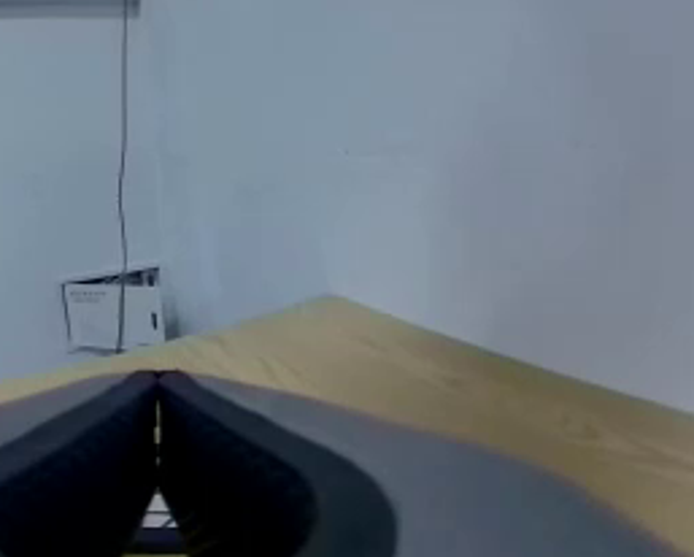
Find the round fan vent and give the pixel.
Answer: Round fan vent not visible
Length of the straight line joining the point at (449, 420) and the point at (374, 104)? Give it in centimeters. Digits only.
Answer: 40.5
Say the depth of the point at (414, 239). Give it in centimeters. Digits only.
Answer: 59.6
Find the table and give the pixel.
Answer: (479, 412)
